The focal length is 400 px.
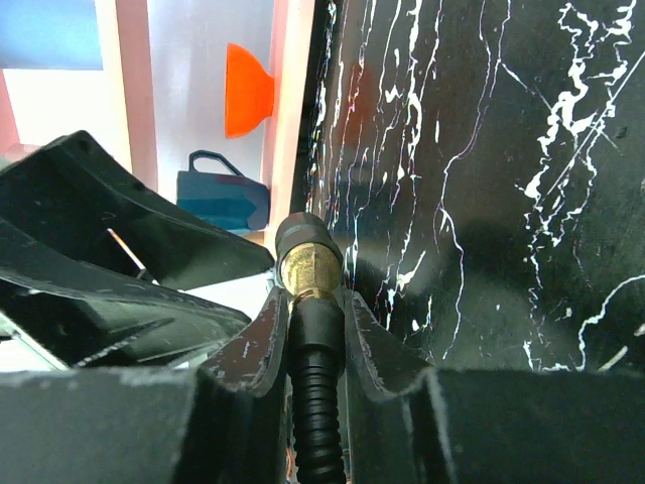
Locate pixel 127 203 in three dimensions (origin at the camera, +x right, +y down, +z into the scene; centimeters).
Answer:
(-10.1, -2.2, 20.0)

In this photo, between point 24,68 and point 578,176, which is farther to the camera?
point 24,68

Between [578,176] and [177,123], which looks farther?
[177,123]

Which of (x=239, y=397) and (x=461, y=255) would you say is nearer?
(x=239, y=397)

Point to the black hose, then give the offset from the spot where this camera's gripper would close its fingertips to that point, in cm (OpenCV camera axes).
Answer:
(317,403), offset (0.0, 2.2, -4.7)

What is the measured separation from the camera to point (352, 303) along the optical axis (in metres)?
0.126

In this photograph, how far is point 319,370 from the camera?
0.108m

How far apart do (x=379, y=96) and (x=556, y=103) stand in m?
0.143

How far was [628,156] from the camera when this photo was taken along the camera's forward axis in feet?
0.319

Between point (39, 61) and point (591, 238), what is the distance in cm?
48.8

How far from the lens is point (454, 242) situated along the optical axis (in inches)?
6.66

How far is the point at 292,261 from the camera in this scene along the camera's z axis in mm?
155

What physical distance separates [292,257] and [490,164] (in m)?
0.083

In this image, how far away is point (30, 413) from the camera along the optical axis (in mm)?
33

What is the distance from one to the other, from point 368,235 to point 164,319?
14.1cm

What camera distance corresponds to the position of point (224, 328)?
173mm

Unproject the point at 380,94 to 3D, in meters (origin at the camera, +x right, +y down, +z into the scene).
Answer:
(0.034, -0.095, 0.247)

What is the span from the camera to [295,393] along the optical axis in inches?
4.20
